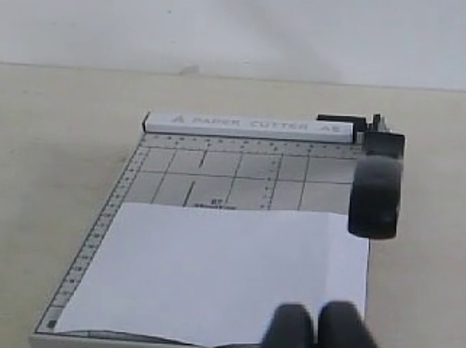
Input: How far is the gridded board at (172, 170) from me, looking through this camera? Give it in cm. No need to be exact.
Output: About 53 centimeters
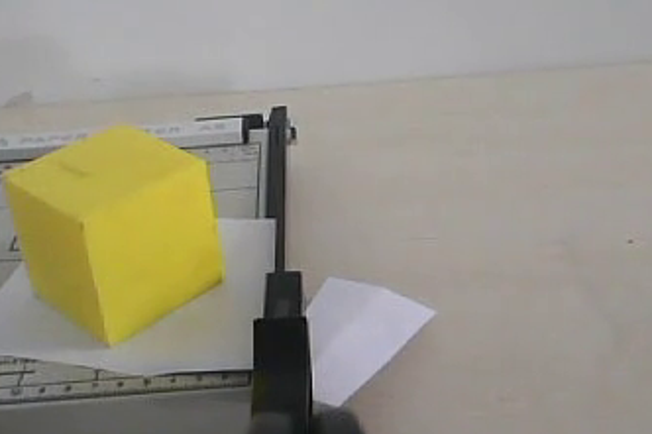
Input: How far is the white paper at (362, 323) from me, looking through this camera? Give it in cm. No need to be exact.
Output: About 43 centimeters
